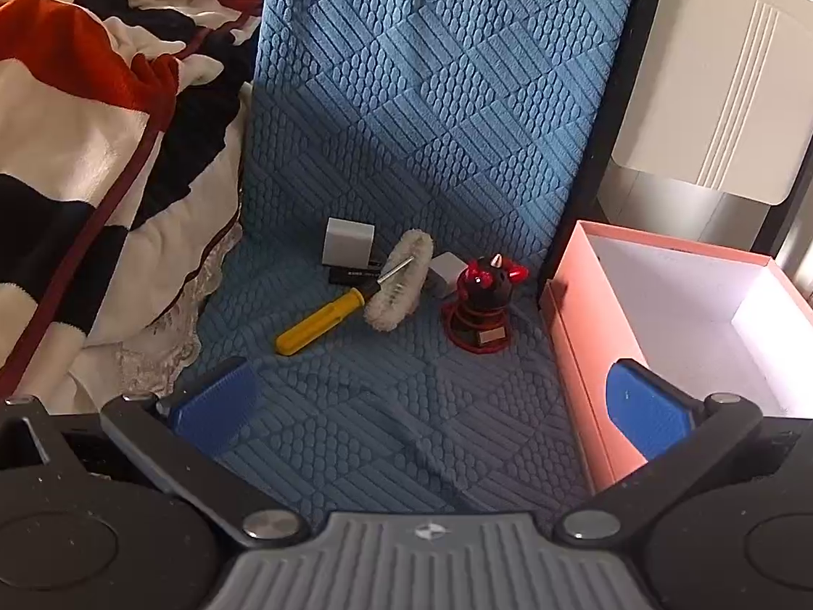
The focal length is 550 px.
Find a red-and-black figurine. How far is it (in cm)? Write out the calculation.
Pixel: (481, 307)
Edges: (469, 351), (495, 256)
Apparent span = √((495 − 469)² + (351 − 256)²) = 98 px
Real span ≈ 10.2 cm
Distance = focal length × real span / apparent span = 550 × 10.2 / 98 = 57.2 cm
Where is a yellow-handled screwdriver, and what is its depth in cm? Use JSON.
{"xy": [318, 322], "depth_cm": 49.0}
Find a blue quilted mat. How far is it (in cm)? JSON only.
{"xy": [376, 398], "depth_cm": 45.8}
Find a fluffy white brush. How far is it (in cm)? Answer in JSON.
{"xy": [402, 278], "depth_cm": 54.0}
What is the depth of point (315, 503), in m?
0.365
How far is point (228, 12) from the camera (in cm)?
65.4
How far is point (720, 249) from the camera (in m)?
0.615
